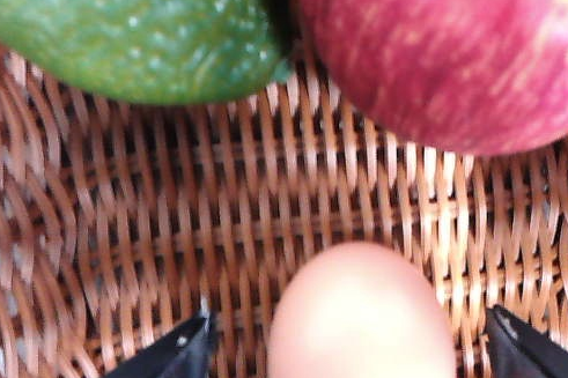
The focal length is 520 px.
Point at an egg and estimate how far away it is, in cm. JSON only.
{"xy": [362, 362], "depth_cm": 10.7}
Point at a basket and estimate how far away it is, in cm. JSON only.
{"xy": [122, 215], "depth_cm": 13.5}
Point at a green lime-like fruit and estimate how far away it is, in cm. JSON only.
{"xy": [141, 12], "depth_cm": 8.6}
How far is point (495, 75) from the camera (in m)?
0.072
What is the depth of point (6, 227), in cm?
11.8
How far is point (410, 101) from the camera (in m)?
0.082
